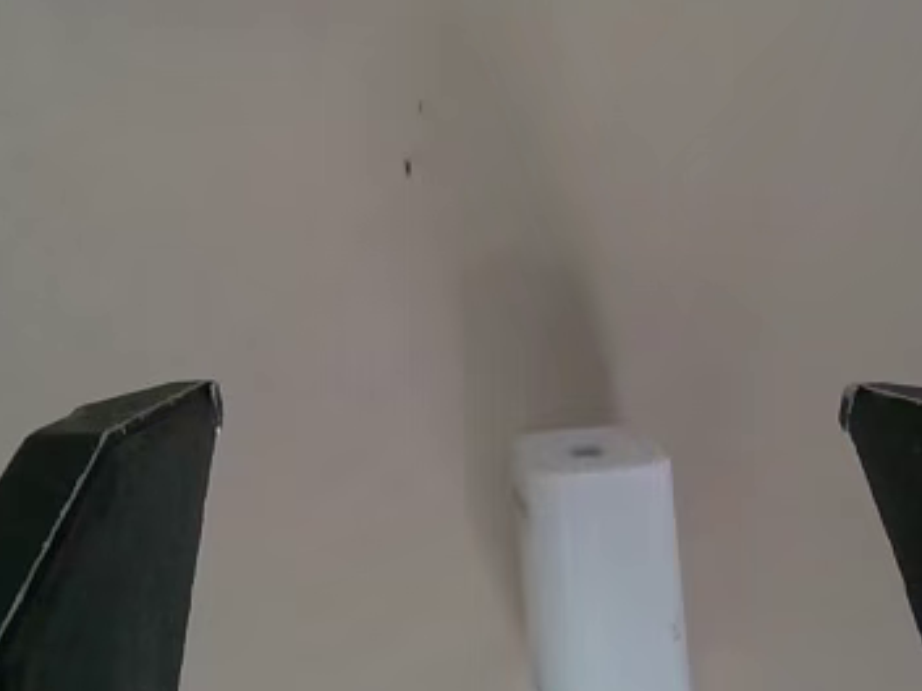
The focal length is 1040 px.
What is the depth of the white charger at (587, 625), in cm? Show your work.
True span ≈ 2.2 cm
Edges: (531, 631), (684, 616)
Span in the image = √((684 - 531)² + (631 - 616)²) = 154 px
Depth = focal length × true span / span in the image = 1040 × 2.2 / 154 = 14.9 cm
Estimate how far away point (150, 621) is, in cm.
8.1
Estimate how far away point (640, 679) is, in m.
0.145
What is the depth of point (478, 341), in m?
0.169
